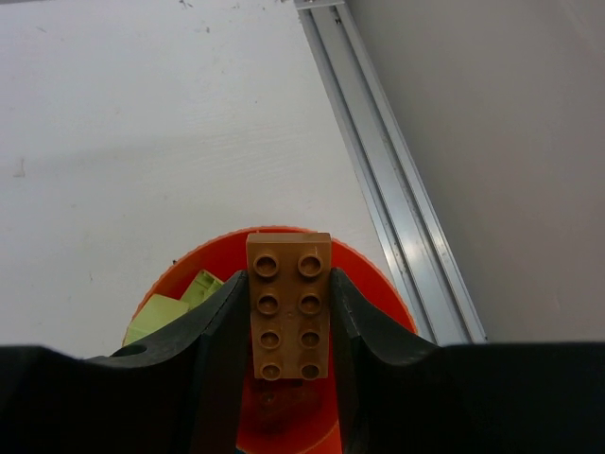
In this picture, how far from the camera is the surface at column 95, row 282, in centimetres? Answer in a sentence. Looking through the camera, the surface at column 95, row 282 is about 27.2cm away.
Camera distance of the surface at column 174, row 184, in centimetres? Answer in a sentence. The range from the camera to the surface at column 174, row 184 is 30.4cm.
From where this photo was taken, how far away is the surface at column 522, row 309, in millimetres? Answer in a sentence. The distance between the lens and the surface at column 522, row 309 is 286mm.
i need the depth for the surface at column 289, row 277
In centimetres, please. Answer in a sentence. Along the camera's viewing axis, the surface at column 289, row 277 is 14.0cm out.
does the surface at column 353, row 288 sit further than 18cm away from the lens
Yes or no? No
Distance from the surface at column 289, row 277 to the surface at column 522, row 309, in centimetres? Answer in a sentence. Between the surface at column 522, row 309 and the surface at column 289, row 277, the distance is 23.1cm.
